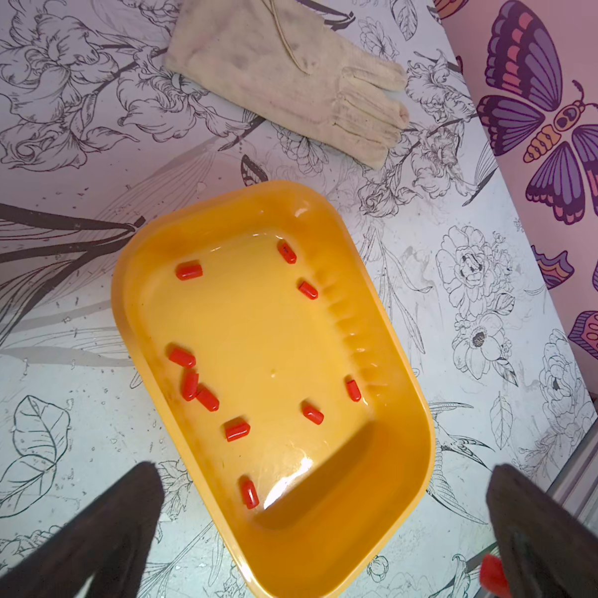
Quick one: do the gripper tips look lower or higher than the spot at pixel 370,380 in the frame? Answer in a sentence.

The gripper tips are lower in the frame.

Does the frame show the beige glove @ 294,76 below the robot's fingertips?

No.

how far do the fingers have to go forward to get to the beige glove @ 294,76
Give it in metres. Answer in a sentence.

The forward offset of the beige glove @ 294,76 from the gripper's fingertips along the approach axis is 0.330 m.

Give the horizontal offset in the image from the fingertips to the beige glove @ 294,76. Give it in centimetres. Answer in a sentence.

To line the gripper up with the beige glove @ 294,76, it needs to move 3.2 cm left.

